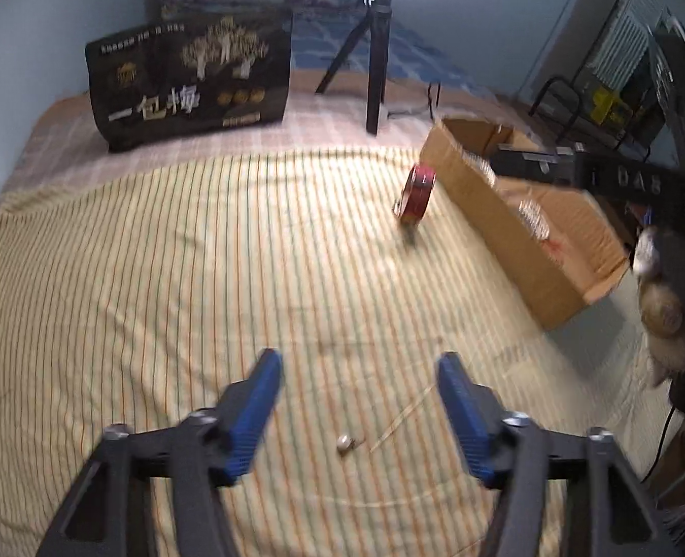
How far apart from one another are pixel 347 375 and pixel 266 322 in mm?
68

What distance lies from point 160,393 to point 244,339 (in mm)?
72

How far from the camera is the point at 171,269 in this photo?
22.0cm

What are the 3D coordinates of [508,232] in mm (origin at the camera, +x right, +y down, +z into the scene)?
(155, -43, 262)

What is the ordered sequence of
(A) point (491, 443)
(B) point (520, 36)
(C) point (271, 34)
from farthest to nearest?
(B) point (520, 36), (C) point (271, 34), (A) point (491, 443)

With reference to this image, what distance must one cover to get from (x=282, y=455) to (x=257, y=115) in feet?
1.154

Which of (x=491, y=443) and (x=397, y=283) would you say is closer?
(x=491, y=443)

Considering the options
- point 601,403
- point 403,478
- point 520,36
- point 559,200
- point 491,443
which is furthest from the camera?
point 520,36

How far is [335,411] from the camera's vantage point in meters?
0.193

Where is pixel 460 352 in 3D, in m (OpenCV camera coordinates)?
(0.093, 0.059, 0.232)

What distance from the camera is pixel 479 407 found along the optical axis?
78mm

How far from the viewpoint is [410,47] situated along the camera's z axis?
31.03 inches

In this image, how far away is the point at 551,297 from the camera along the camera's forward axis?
236 millimetres

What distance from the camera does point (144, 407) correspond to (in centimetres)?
16.3

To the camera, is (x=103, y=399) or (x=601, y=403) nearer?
(x=103, y=399)

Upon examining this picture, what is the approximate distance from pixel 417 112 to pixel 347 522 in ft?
1.715

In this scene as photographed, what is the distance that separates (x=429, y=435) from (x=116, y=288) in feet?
0.850

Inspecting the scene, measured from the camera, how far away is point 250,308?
0.219 m

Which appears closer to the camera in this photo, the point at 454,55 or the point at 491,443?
the point at 491,443

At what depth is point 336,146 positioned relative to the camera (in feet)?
1.085

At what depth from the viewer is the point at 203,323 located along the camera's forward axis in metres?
0.206

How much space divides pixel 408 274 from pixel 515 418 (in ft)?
0.643

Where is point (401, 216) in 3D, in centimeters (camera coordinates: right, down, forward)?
(5.4, -5.8, 28.4)
